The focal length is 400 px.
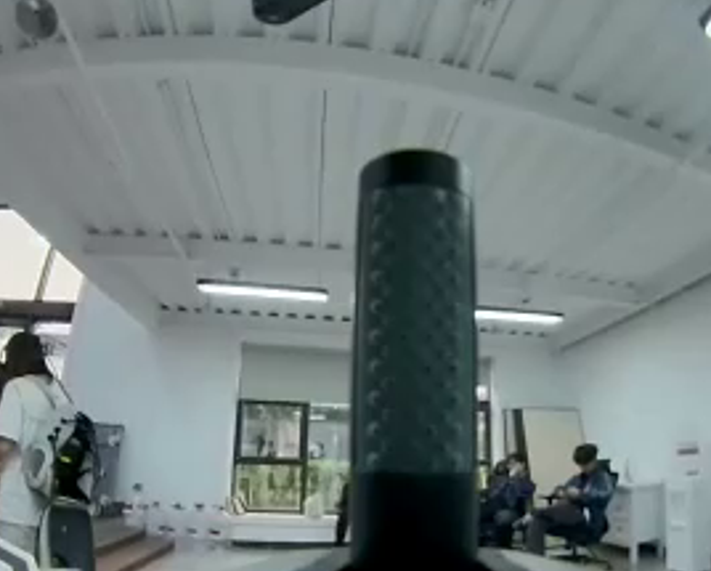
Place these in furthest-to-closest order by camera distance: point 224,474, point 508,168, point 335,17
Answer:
1. point 224,474
2. point 508,168
3. point 335,17

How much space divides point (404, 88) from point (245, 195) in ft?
4.84

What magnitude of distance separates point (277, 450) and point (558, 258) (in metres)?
3.81

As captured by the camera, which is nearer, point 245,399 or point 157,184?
point 157,184

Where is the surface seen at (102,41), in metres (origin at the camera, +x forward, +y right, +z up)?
(1.659, -1.195, 1.153)

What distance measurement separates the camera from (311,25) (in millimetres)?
1659

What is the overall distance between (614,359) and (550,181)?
2692 millimetres

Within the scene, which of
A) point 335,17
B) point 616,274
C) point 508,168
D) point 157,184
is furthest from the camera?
point 616,274

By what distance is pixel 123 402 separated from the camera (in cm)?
450.7

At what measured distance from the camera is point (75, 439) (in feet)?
5.14

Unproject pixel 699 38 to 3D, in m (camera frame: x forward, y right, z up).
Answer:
(1.313, 1.482, 1.208)

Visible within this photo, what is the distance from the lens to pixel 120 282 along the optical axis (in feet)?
13.19

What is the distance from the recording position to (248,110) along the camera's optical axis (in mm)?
2124

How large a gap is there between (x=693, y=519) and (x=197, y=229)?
15.203 feet

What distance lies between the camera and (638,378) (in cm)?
348.1

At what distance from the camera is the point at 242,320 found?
5.08 meters

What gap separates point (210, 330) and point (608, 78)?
477.3 centimetres

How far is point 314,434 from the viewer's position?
472.0cm

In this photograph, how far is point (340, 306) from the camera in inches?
181.72

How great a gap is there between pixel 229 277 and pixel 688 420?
4623 millimetres

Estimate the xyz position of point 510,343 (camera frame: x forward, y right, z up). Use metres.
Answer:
(5.057, 2.078, -0.758)

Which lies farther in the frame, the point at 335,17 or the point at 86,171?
the point at 86,171

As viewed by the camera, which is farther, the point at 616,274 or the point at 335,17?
the point at 616,274
